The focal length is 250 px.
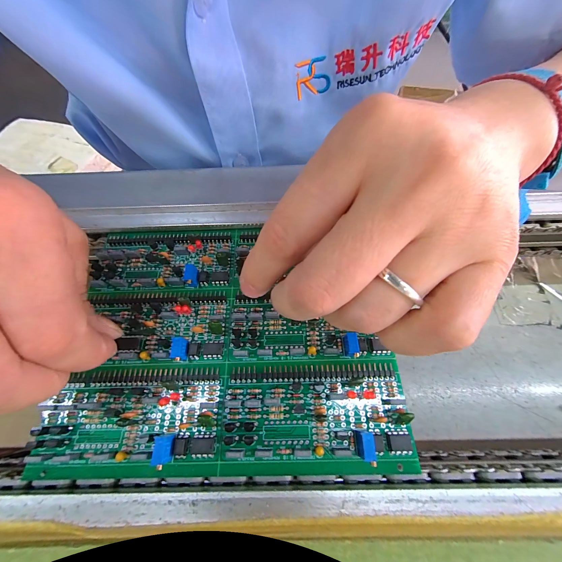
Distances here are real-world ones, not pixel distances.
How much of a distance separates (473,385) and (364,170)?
0.757 feet

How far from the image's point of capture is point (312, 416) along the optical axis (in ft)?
0.361

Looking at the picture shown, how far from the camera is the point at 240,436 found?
10.7 centimetres

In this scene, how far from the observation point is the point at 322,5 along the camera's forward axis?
0.130 m

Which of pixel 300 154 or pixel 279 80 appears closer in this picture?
pixel 279 80

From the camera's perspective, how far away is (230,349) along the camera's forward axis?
125mm

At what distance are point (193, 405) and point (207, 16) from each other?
0.189m

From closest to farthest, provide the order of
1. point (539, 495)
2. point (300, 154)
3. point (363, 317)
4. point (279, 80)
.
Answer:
point (363, 317), point (539, 495), point (279, 80), point (300, 154)

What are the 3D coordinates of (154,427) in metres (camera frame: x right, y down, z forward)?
(-0.057, 0.066, 0.110)

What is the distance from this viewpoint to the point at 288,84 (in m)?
0.148

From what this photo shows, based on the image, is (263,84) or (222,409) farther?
(263,84)

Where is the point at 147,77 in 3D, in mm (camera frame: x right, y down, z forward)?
(-74, -113, 137)

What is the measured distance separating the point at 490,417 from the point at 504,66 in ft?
0.867

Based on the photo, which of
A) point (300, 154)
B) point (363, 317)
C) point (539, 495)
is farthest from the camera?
point (300, 154)

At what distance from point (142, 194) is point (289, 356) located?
0.439 feet

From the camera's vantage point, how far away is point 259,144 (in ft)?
0.557

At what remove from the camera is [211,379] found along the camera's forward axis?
0.385 feet

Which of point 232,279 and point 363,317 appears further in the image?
point 232,279

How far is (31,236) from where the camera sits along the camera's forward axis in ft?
0.255

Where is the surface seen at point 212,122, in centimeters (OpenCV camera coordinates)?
(-4.2, -9.7, 15.1)

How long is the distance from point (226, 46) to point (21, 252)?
0.140 m

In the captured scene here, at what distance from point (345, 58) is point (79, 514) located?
0.252 m

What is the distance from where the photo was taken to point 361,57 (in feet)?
0.460
